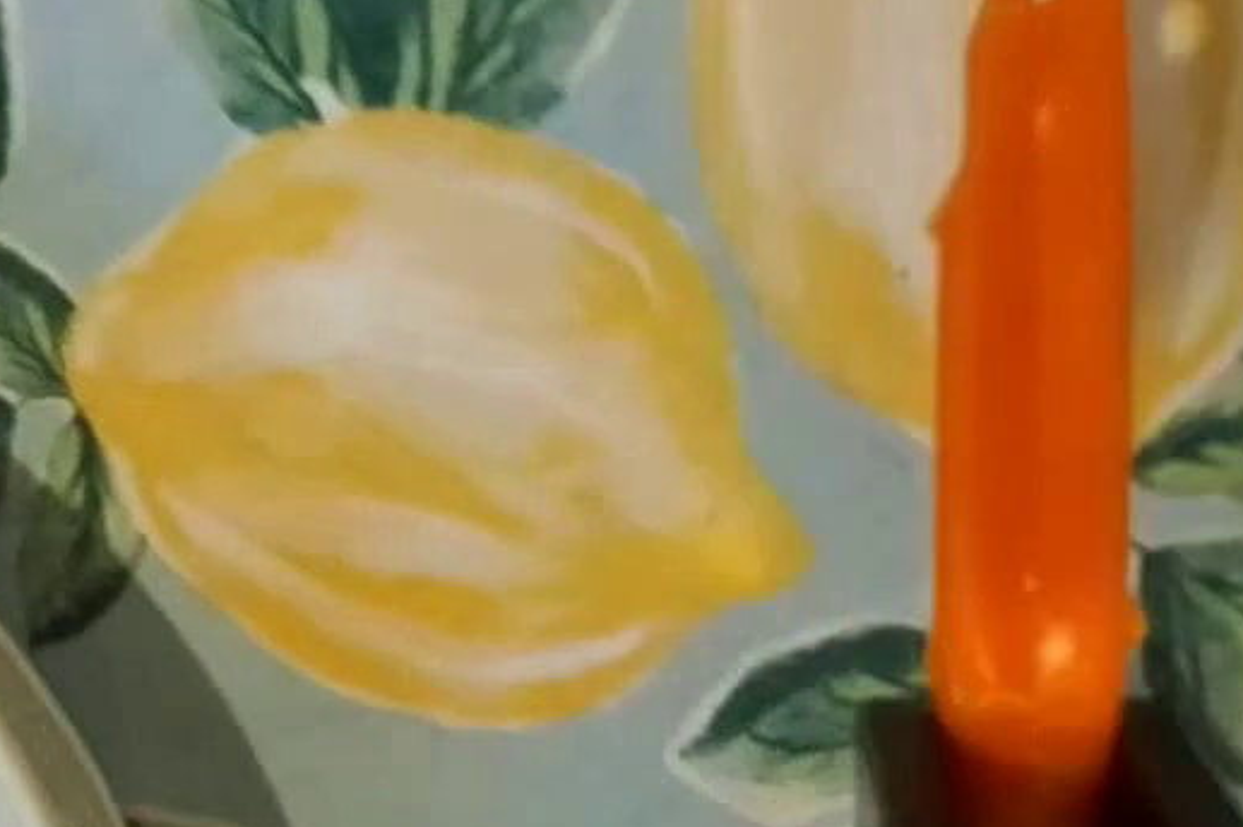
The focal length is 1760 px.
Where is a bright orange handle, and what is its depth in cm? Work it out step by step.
Location: (1037, 234)
Edges: (939, 401), (1129, 405)
Apparent span = √((1129 − 939)² + (405 − 401)²) = 190 px
Actual span ≈ 1.7 cm
Distance from the camera = focal length × actual span ÷ apparent span = 1760 × 1.7 ÷ 190 = 15.7 cm
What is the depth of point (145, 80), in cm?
20.4
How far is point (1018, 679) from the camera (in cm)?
15.4
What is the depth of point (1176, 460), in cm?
19.1
